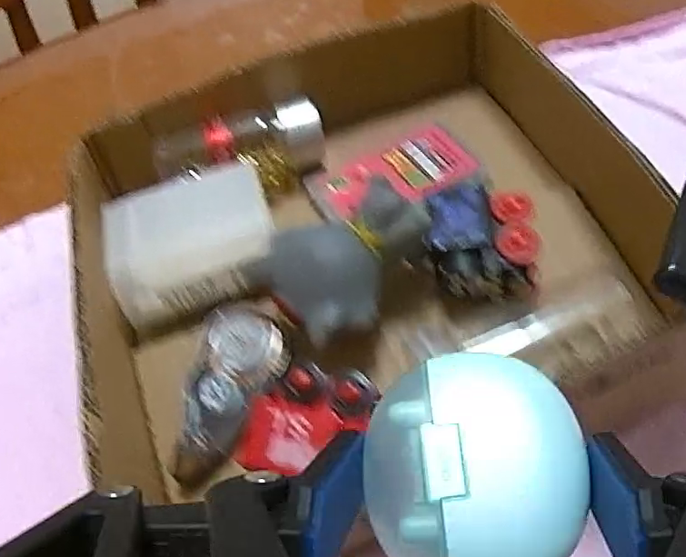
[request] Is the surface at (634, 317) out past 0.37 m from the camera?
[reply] Nope
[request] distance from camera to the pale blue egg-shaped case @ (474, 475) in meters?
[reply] 0.13 m
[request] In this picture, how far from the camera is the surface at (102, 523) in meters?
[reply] 0.09 m
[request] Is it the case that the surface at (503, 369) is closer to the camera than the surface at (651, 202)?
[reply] Yep
